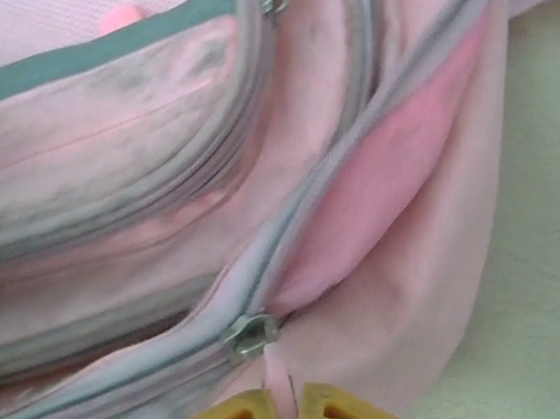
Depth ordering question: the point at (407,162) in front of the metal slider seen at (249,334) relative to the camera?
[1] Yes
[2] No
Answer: [2] No
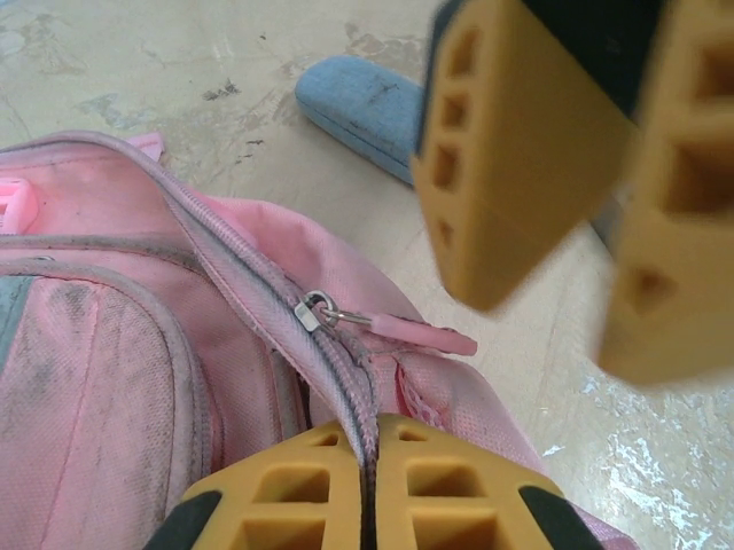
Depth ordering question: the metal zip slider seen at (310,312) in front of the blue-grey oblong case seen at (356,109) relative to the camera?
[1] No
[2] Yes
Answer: [2] Yes
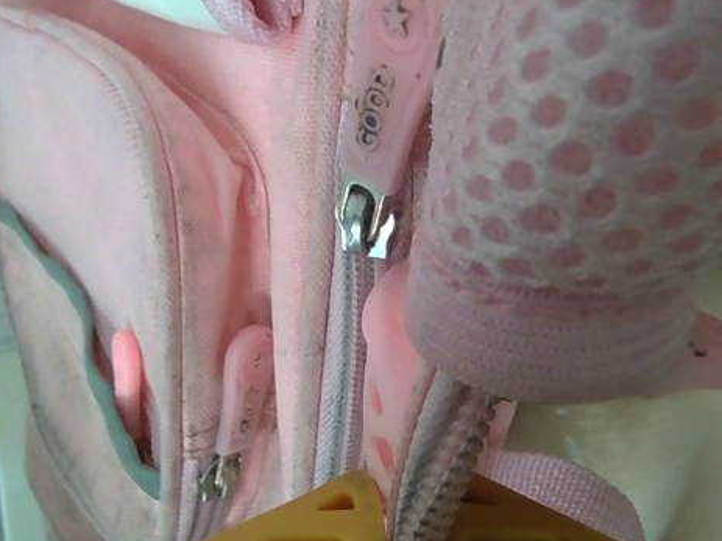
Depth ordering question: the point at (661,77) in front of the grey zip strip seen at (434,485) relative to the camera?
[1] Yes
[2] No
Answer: [1] Yes
